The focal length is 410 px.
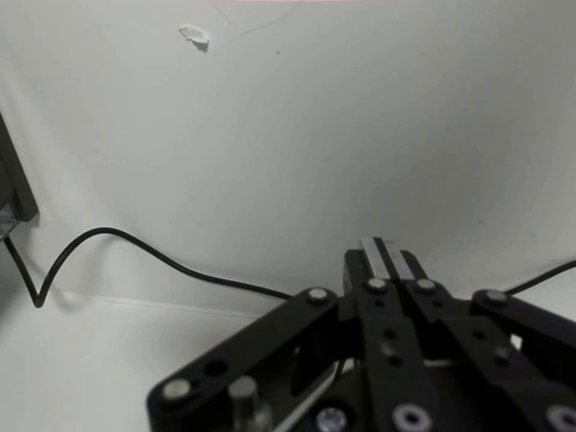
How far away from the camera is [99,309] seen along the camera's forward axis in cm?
54.8

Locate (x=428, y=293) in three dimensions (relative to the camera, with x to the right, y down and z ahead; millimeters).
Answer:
(42, 23, 122)

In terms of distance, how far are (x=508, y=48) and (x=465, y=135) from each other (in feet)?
0.25

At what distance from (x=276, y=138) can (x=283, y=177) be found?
0.141 feet

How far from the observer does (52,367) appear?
483 millimetres

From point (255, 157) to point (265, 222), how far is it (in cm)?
8.1

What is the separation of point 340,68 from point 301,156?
9.1 cm

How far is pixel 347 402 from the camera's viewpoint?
0.08 meters

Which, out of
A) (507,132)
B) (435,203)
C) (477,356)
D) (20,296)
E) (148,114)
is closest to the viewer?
(477,356)

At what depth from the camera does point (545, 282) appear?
46.3 centimetres

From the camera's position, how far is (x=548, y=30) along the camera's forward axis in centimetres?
30.8

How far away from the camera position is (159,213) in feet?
1.50

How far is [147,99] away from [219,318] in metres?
0.30

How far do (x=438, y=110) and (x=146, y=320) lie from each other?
16.88 inches

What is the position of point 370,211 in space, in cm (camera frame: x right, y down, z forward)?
(8.6, -0.5, 42.6)

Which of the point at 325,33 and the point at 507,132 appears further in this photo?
the point at 507,132

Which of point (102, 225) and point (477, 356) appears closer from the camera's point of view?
point (477, 356)

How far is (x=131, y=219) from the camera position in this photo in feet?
1.52

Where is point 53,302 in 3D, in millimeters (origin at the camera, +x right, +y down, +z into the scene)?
(-312, 114, 553)

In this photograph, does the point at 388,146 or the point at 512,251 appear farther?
the point at 512,251

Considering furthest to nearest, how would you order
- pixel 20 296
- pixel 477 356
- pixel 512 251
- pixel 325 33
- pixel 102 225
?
pixel 20 296 → pixel 102 225 → pixel 512 251 → pixel 325 33 → pixel 477 356

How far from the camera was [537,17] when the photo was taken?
0.993 feet

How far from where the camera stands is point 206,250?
0.48 meters
